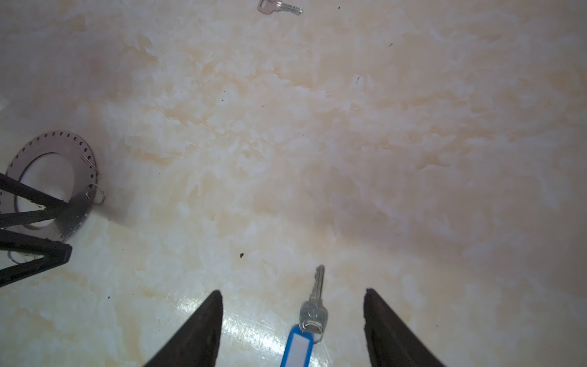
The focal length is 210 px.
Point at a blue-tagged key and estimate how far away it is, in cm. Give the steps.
Position in the image: (300, 340)
Edge pixels: (286, 345), (311, 352)
Size in pixels = sqrt((311 - 286)**2 + (352 - 345)**2) = 26 px
Physical size ~ 2.2 cm
Distance = focal length * physical size / size in pixels = 210 * 2.2 / 26 = 17.8 cm
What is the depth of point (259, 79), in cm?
22.5
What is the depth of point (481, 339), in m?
0.164
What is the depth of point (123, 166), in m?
0.233
